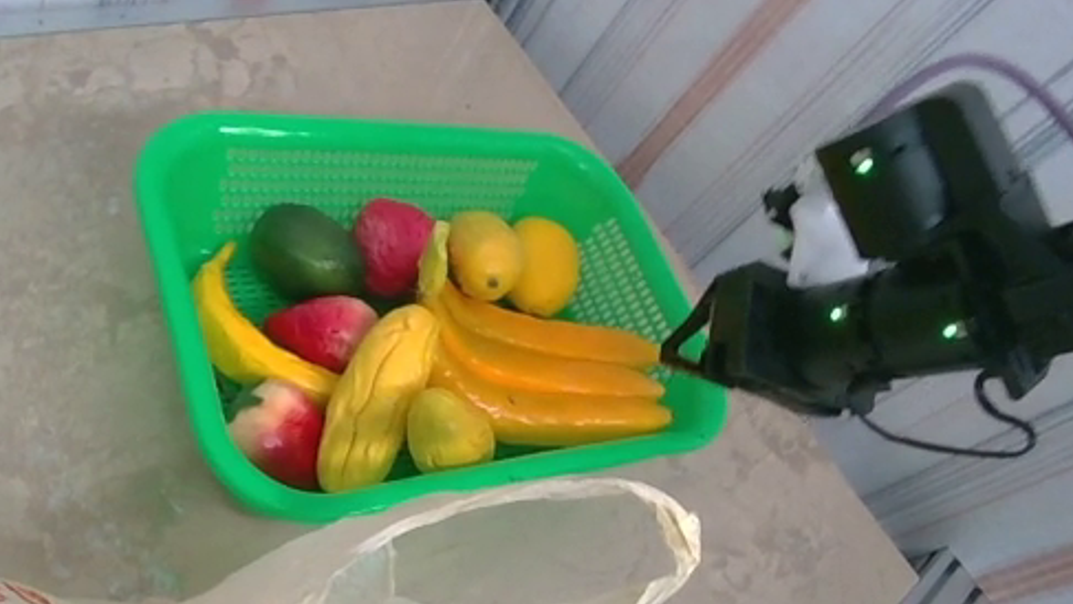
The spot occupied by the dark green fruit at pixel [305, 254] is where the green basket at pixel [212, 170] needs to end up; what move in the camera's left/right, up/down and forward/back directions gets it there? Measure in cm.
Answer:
Right by 5.4 cm, down by 4.8 cm, forward by 2.1 cm
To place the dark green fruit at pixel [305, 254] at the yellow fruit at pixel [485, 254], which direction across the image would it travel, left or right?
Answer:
Right
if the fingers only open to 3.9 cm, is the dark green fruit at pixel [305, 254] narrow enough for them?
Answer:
No
